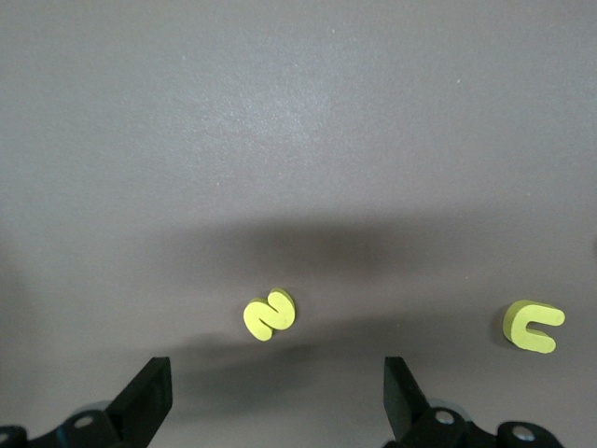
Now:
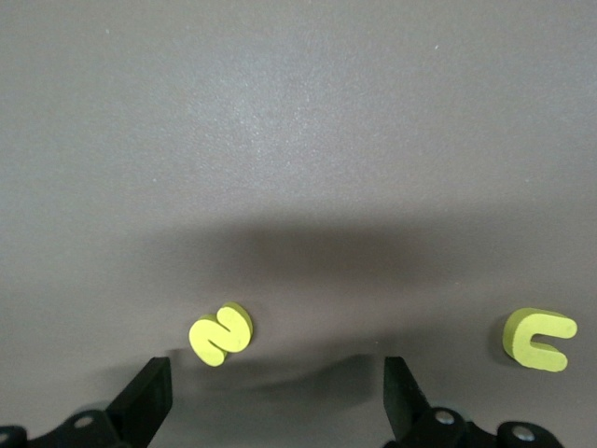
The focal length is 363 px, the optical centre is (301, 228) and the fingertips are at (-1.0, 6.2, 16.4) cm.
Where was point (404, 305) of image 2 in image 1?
[420, 295]
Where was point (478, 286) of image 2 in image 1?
[483, 280]
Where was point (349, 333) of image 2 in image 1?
[375, 317]
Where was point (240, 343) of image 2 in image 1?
[286, 322]
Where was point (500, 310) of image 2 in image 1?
[501, 301]
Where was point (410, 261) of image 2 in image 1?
[422, 256]
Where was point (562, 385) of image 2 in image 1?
[552, 365]
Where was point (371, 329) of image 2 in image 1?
[394, 313]
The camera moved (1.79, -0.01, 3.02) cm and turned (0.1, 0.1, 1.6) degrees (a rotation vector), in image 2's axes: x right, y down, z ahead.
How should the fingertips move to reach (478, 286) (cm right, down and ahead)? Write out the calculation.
In image 1: (483, 280)
Lens distortion: small
With the camera's turn undone = (483, 280) rotated by (-0.1, -0.1, -1.6) degrees = (484, 276)
Disparity in y = 276 − 286 = -10 px
Pixels from centre = 276 − 228 = 48 px
Depth = (focal length × move down − pixels from centre × move ahead) ÷ disparity = (363 × (-0.01) − 48 × 3.02) ÷ (-10) = (-3.63 − 144.96) ÷ (-10) = -148.59 ÷ (-10) = 14.9 cm
Right of the camera = (x − centre x) × depth ÷ focal length = (478 − 301) × 14.9 ÷ 363 = 7.3 cm
Down from the camera = (y − centre y) × depth ÷ focal length = (286 − 228) × 14.9 ÷ 363 = 2.4 cm
From the fingertips = (right, down, depth) − fingertips = (7.3, 2.4, 14.9) − (-1.0, 6.2, 16.4) = (8.3, -3.8, -1.5) cm
Between the fingers? no
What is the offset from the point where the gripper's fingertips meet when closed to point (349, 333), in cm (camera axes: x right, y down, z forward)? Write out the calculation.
In image 1: (375, 317)
Lens distortion: small
With the camera's turn undone = (375, 317) rotated by (-0.1, -0.1, -1.6) degrees = (377, 316)
Disparity in x = 377 − 349 = 28 px
Pixels from centre = 377 − 301 = 76 px
Depth = (focal length × move right − pixels from centre × move ahead) ÷ disparity = (363 × 1.79 − 76 × 3.02) ÷ 28 = (649.77 − 229.52) ÷ 28 = 420.25 ÷ 28 = 15.0 cm
Right of the camera = (x − centre x) × depth ÷ focal length = (349 − 301) × 15.0 ÷ 363 = 2.0 cm
Down from the camera = (y − centre y) × depth ÷ focal length = (333 − 228) × 15.0 ÷ 363 = 4.3 cm
From the fingertips = (right, down, depth) − fingertips = (2.0, 4.3, 15.0) − (-1.0, 6.2, 16.4) = (3.0, -1.9, -1.4) cm
Between the fingers? no
